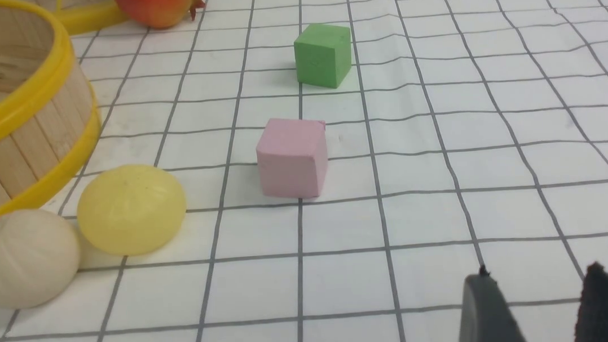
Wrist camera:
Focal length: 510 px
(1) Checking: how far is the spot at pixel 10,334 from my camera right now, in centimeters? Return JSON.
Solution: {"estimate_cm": 26.1}
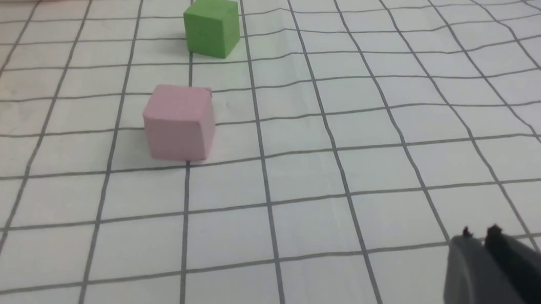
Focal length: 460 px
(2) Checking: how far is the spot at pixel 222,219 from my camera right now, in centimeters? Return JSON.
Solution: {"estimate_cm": 26.6}
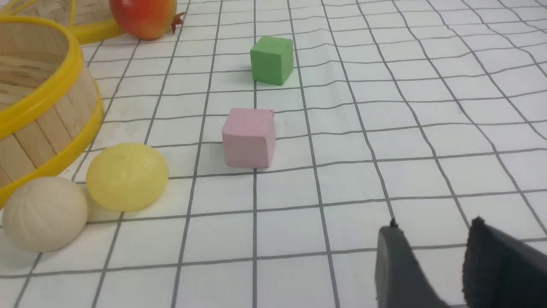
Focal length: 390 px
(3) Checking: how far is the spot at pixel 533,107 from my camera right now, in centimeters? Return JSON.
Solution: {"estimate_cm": 34.2}
